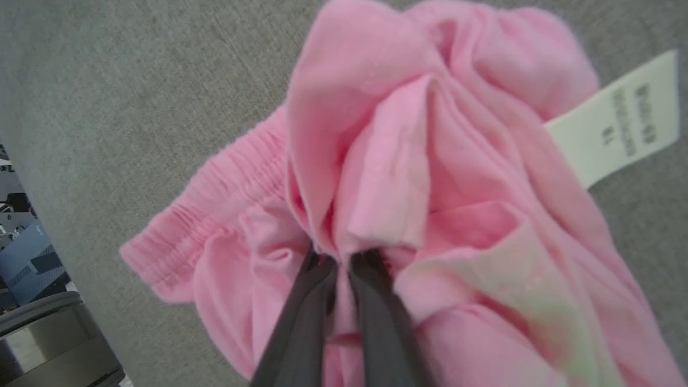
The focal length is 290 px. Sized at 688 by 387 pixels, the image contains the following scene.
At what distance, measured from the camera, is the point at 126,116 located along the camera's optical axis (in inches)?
4.48

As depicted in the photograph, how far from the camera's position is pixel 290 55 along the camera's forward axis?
0.099 meters

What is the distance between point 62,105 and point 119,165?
1.57 inches

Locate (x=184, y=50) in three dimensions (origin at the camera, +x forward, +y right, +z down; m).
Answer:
(0.106, -0.060, -0.054)

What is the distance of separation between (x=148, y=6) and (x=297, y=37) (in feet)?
0.207

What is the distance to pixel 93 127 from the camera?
0.387 ft

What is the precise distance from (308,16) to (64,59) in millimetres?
110

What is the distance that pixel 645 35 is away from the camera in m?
0.089

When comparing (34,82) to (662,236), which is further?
(34,82)

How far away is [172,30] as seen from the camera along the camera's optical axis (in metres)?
0.106

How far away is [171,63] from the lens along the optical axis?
0.107 metres

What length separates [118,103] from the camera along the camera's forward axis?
0.114 metres

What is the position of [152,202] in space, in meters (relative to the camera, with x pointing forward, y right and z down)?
(0.117, -0.079, 0.004)

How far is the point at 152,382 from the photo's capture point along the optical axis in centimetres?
13.1

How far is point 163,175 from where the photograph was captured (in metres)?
0.114

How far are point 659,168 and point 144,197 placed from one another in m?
0.186

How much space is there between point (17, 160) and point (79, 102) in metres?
0.062

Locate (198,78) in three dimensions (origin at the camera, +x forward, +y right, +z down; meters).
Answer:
(0.106, -0.054, -0.043)

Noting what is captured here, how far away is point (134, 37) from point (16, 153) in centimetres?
9.6

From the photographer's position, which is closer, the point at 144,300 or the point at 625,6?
the point at 625,6

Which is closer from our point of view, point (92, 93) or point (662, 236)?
point (662, 236)
